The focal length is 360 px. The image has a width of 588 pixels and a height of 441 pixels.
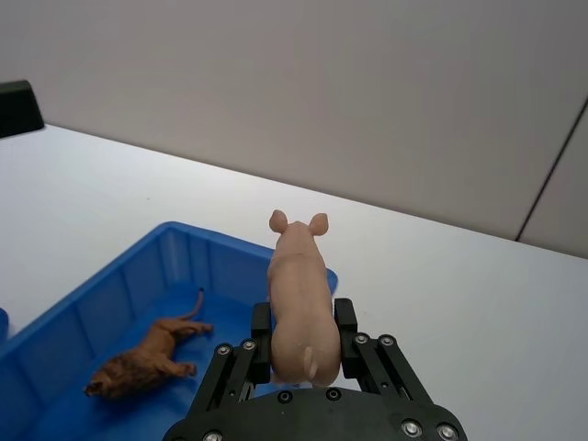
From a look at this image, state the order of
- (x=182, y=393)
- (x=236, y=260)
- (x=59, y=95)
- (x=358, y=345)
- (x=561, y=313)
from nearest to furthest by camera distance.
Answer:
(x=358, y=345) → (x=182, y=393) → (x=236, y=260) → (x=561, y=313) → (x=59, y=95)

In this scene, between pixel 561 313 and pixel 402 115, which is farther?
pixel 402 115

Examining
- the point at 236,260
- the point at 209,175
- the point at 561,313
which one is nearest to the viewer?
the point at 236,260

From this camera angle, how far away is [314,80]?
1.639ft

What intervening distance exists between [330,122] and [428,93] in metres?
0.14

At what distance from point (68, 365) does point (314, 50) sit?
0.44m

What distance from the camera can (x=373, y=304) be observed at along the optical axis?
1.248 feet

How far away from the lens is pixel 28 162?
0.59m

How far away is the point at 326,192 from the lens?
57.7 centimetres

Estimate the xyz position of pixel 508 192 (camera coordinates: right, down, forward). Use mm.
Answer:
(288, -38, 477)

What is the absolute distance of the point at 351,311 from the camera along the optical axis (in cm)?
16.0

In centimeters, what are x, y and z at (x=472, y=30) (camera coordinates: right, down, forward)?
(20.4, -21.5, 40.5)

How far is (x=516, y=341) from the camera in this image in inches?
13.87

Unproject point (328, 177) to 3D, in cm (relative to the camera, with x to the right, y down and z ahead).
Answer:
(5.7, -6.7, 56.5)

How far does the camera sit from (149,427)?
25.9 centimetres

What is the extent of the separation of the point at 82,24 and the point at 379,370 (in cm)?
70.6

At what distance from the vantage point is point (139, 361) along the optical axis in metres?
0.27

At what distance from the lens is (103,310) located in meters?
0.29

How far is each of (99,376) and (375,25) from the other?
0.46 m

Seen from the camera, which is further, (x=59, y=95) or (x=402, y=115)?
(x=59, y=95)

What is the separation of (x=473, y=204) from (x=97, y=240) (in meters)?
0.50

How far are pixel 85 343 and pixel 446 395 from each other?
0.971ft

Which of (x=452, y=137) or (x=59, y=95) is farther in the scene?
(x=59, y=95)
